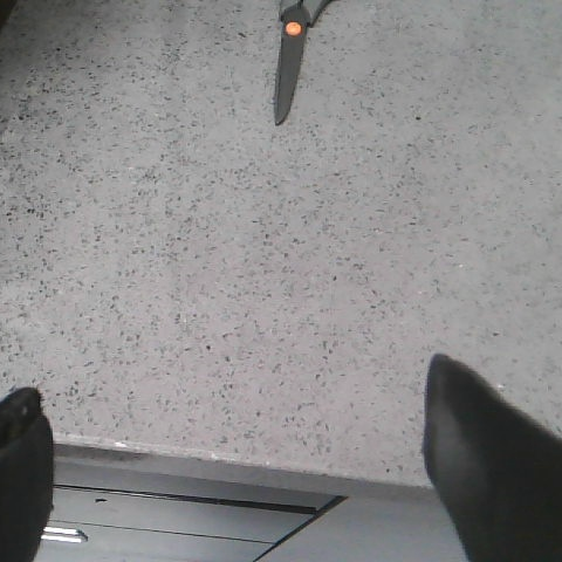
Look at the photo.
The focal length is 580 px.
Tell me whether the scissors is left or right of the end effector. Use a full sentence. The side of the gripper that the scissors is on is the right.
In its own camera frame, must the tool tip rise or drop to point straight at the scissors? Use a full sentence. To face the scissors head-on, the arm should shift in its camera frame up.
